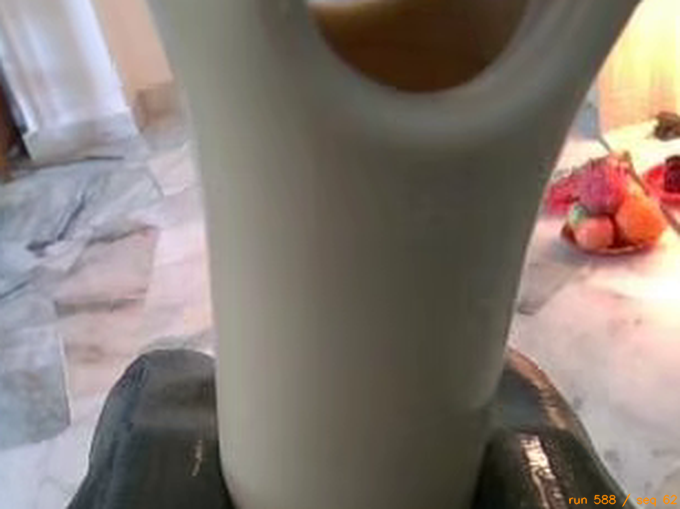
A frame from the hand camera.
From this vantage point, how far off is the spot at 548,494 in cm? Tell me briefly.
About 6.7 cm.
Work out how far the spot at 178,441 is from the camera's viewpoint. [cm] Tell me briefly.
7.0 cm from the camera.
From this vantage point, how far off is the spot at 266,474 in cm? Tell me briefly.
6.4 cm, roughly.
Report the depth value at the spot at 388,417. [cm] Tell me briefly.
About 6.1 cm from the camera.
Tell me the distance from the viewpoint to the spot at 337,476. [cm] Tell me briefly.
6.2 cm, roughly.
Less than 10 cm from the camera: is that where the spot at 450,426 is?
Yes
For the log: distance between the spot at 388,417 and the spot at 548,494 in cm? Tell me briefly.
It's about 1.6 cm.
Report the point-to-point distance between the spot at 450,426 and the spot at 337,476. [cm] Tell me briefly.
About 0.9 cm.
